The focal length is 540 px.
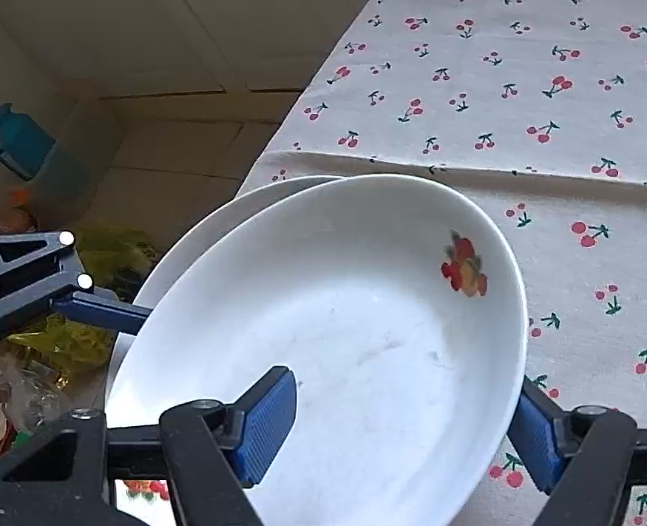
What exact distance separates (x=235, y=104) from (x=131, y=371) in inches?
47.31

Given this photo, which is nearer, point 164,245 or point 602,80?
point 602,80

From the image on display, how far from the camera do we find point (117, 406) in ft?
0.62

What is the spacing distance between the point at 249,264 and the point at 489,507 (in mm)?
131

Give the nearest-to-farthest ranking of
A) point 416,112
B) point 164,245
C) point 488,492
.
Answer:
point 488,492, point 416,112, point 164,245

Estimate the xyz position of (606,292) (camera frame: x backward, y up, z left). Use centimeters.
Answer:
(-21.1, -1.3, -11.9)

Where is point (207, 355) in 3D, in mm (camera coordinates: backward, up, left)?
(-202, -34, 44)

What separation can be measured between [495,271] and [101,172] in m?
1.63

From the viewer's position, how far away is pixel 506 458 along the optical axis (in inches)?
7.80

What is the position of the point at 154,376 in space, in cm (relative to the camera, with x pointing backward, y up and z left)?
(-19.8, -4.2, 6.4)

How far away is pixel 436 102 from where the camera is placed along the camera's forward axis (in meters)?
0.31

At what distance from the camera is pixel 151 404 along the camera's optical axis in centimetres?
19.3

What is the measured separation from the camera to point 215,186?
129.6cm

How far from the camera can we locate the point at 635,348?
0.19 m

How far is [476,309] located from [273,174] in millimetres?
219

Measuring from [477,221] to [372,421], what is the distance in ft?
0.22

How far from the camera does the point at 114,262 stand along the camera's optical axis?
1.12m

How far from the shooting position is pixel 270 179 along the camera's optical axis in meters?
0.34

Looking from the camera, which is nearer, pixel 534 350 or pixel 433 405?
pixel 433 405

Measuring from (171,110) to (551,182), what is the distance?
4.559 ft

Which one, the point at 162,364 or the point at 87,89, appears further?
the point at 87,89

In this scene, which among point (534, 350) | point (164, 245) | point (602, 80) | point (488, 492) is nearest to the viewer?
point (488, 492)

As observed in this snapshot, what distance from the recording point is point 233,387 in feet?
0.63
